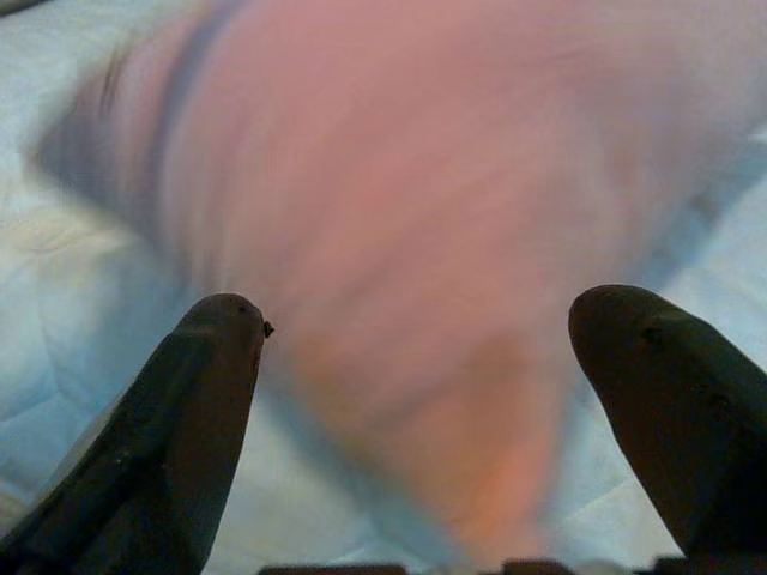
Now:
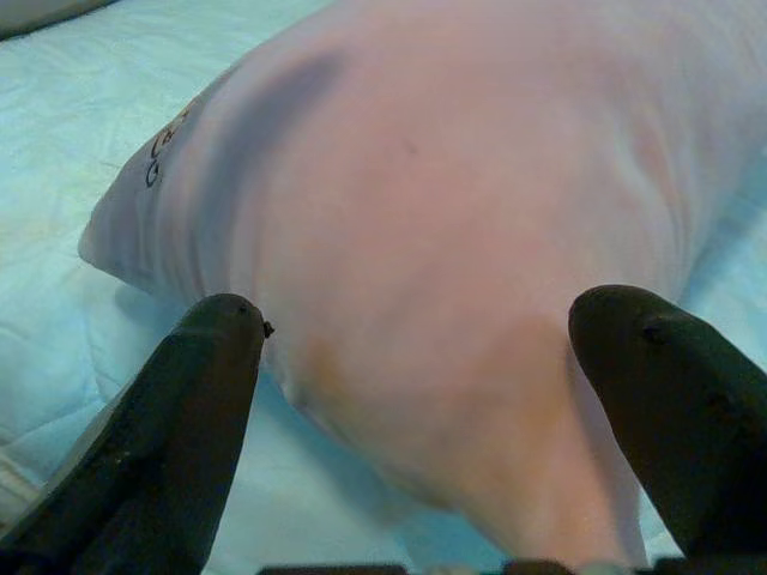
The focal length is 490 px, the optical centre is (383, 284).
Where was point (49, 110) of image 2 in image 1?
out of view
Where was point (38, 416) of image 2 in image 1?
out of view
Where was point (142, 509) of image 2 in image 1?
on the gripper
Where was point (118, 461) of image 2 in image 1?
on the gripper
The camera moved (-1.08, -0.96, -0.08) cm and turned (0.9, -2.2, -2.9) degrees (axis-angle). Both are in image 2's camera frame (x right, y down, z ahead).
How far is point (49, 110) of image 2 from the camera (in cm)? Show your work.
Same point in image 1: out of view, so can't triangulate
Estimated depth: about 44.9 cm
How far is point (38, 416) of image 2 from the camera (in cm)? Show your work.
Same point in image 1: out of view, so can't triangulate
Estimated depth: about 26.3 cm
